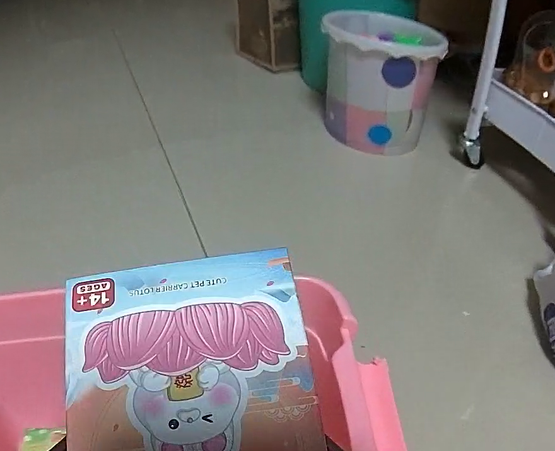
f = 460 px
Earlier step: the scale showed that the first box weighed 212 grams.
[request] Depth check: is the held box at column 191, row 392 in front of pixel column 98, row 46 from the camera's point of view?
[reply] yes
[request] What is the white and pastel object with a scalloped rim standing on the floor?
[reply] It is a bin shaped like a bucket.
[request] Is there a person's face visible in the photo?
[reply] No, there is no person's face visible in the photo.
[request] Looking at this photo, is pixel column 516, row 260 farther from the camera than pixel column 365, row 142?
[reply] no
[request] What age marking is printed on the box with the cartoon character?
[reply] The box is marked 14+ for ages.
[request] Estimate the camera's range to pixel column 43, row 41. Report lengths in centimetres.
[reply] 122.0 centimetres
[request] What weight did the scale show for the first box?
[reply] The scale showed 212 grams for the first box.
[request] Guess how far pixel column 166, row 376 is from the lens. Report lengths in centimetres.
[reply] 10.5 centimetres
